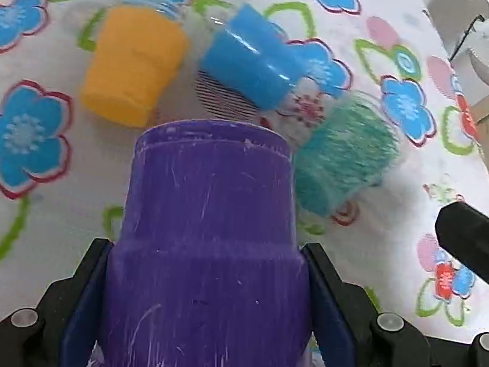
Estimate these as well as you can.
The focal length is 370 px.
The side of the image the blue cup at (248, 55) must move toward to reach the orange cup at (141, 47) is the left.
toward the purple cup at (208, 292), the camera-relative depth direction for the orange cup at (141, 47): closer
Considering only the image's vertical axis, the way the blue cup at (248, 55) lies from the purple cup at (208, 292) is up.
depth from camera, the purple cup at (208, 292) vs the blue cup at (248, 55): closer
